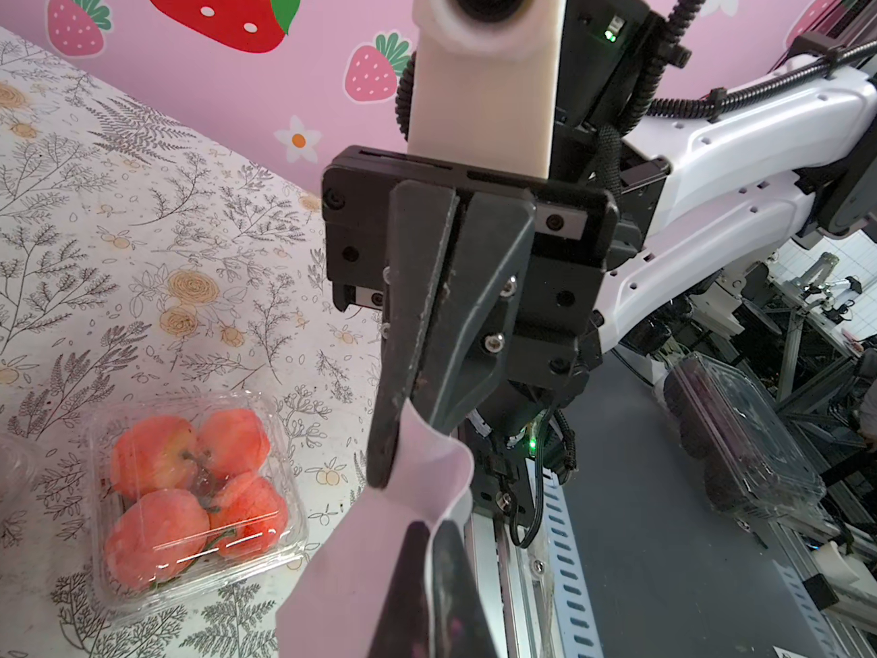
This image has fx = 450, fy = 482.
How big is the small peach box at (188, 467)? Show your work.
Actual size ≈ 11.1 cm
Edge pixels: (179, 396), (204, 591)
Size in pixels = √((204 − 179)² + (591 − 396)²) = 197 px
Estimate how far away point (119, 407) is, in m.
0.28
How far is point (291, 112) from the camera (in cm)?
58.3
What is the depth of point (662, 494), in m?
0.50
